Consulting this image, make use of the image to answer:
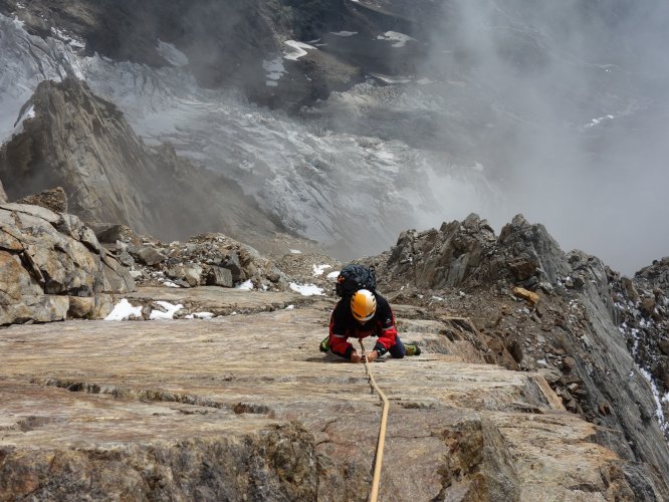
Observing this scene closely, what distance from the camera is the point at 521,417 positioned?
4.63m

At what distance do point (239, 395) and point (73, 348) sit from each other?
477 cm

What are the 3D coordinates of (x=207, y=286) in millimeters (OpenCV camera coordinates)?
(-4312, 1210, 16734)

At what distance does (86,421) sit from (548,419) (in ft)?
13.0

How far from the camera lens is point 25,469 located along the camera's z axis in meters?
2.12

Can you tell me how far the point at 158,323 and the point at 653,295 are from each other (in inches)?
847

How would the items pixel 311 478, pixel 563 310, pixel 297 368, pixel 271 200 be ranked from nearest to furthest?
pixel 311 478 < pixel 297 368 < pixel 563 310 < pixel 271 200

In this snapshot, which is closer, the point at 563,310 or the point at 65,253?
the point at 65,253

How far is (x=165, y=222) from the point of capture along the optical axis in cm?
5253

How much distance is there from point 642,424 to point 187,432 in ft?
52.1

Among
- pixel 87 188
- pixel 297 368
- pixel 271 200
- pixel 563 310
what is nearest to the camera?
pixel 297 368

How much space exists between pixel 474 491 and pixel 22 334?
833 centimetres

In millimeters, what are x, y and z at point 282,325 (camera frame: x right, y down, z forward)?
(-1124, 1627, 10719)

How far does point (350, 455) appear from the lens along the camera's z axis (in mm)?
3115

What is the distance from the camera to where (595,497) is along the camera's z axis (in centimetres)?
347

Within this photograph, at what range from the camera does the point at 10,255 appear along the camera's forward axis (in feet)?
32.4

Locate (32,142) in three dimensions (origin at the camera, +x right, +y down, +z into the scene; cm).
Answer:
(-2485, -897, 4059)

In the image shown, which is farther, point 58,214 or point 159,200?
point 159,200

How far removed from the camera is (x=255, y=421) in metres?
3.21

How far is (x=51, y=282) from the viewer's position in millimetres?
10602

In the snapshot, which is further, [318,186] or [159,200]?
[318,186]

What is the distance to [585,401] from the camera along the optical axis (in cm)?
1245

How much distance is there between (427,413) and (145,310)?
9.76 metres
